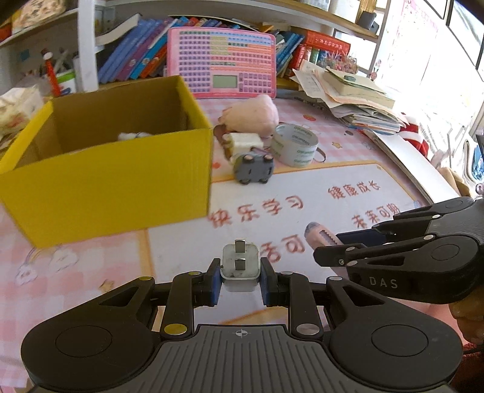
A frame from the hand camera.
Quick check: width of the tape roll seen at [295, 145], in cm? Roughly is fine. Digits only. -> 8
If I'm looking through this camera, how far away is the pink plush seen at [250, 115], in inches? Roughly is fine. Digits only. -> 15
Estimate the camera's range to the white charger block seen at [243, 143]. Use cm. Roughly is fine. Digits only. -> 36
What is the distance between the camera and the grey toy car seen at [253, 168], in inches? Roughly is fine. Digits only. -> 12
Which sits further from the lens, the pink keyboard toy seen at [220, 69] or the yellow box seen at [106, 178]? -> pink keyboard toy
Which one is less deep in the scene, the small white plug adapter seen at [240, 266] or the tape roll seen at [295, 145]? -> small white plug adapter
